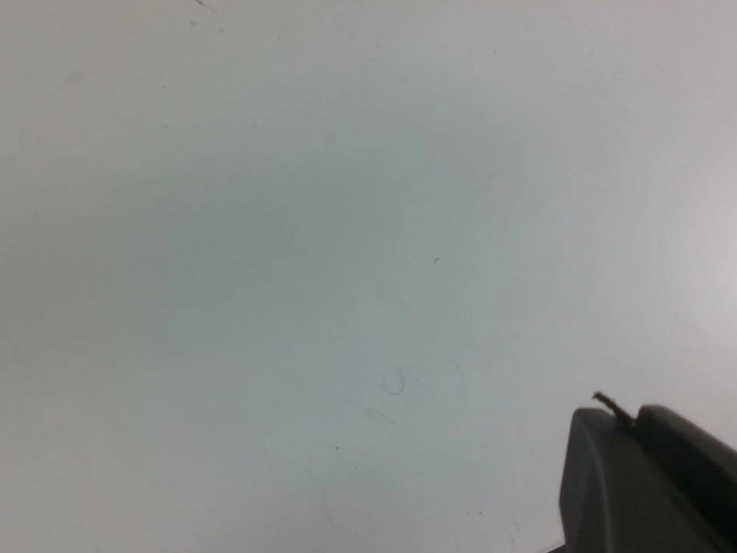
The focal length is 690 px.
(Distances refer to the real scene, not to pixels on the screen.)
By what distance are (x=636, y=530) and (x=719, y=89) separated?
0.397 metres

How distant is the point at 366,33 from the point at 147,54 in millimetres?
114

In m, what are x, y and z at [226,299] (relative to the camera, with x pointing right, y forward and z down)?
(-0.065, 0.314, 0.011)

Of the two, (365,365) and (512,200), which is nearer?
(365,365)

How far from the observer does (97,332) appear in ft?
0.980

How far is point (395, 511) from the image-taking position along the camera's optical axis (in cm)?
30.3

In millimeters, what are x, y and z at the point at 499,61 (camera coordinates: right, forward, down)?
(72, 386, -119)

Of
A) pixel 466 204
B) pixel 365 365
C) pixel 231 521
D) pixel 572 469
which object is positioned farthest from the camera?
pixel 466 204

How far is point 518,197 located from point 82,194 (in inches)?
8.42

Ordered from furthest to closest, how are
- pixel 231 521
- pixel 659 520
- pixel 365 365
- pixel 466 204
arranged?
pixel 466 204, pixel 365 365, pixel 231 521, pixel 659 520

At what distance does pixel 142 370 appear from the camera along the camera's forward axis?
29.8cm

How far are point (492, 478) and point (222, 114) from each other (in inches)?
8.51

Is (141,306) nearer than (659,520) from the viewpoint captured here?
No

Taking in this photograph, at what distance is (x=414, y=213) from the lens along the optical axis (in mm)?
347

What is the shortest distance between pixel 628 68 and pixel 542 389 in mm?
197

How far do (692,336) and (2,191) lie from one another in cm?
34.0

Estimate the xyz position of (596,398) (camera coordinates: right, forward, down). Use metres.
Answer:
(0.111, 0.339, 0.059)

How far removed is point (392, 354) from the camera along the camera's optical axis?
323mm

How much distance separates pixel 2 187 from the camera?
309 millimetres

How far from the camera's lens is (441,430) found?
0.318m

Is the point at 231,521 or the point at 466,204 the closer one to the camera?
the point at 231,521

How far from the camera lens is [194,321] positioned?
1.012 feet

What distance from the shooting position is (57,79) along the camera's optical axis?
329 millimetres
